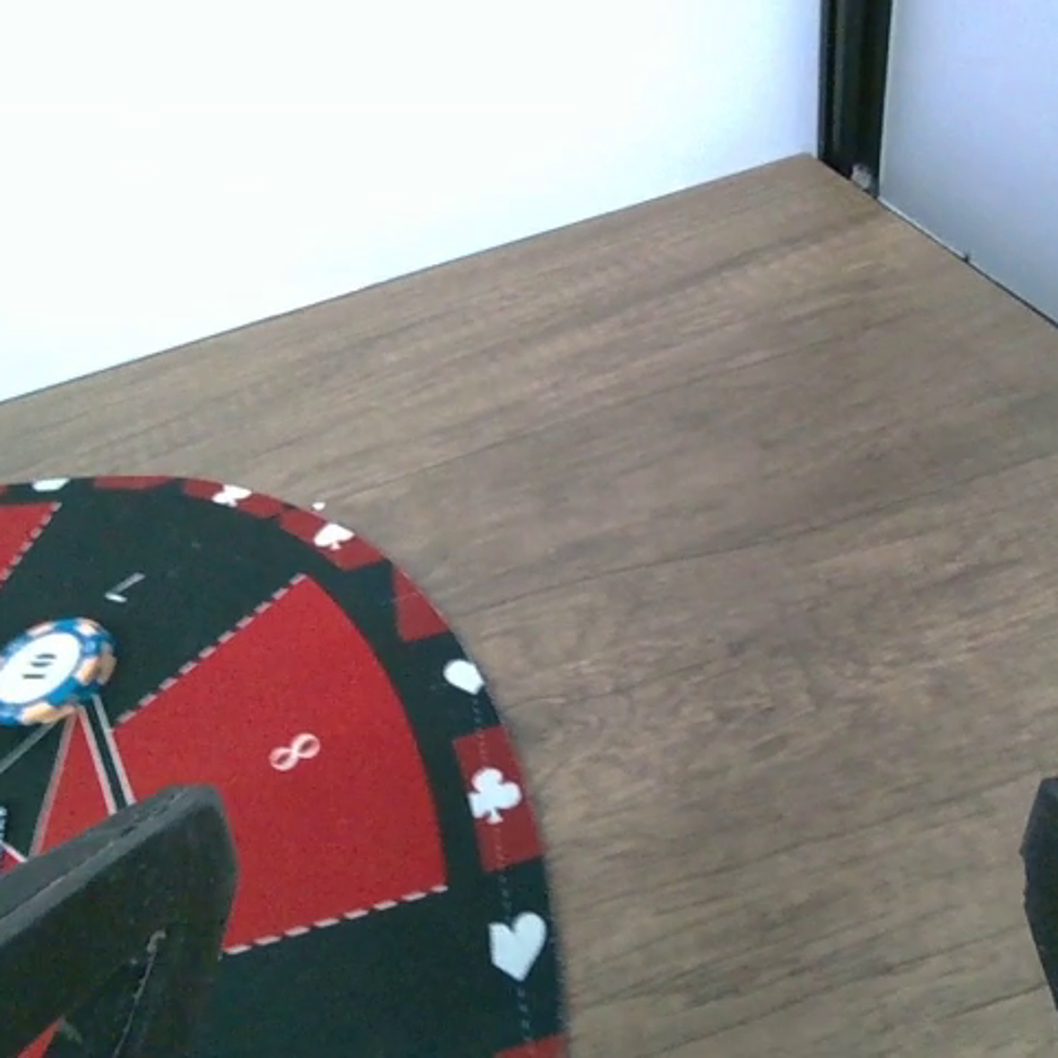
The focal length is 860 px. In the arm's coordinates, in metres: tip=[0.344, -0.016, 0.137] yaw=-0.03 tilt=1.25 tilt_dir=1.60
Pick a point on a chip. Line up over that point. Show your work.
Chip: pixel (58, 662)
Spot straight below the gripper: below the image
Offset right in the image: about -0.205 m
Offset up in the image: about 0.126 m
Image right, in the arm's axes = (cos(yaw), sin(yaw)) = (cos(-0.03), sin(-0.03)) = (1.000, -0.030)
Image up, in the arm's axes = (-sin(yaw), cos(yaw)) = (0.030, 1.000)
Move = offset right * image right + offset up * image up = -0.205 * (1.000, -0.030) + 0.126 * (0.030, 1.000) = (-0.201, 0.132) m
Target = tip + move = (0.344, -0.016) + (-0.201, 0.132) = (0.143, 0.116) m
Length of the move = sqrt((-0.201)^2 + 0.132^2) = 0.240 m
Lined up before the move (within 0.02 m)? 0.240 >= 0.02, so no
